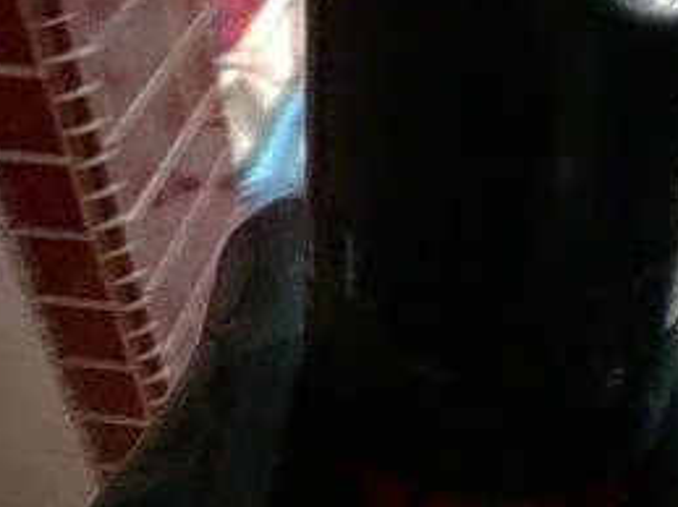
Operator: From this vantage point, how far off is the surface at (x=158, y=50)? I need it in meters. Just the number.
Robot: 0.582
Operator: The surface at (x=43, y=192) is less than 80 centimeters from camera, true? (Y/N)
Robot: Y
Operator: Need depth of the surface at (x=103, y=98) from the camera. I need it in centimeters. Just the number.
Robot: 52.3
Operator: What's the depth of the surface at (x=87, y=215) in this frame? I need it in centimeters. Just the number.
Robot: 54.9
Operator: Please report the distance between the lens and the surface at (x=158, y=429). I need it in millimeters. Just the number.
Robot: 67
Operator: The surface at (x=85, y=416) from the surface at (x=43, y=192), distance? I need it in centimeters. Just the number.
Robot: 19.0
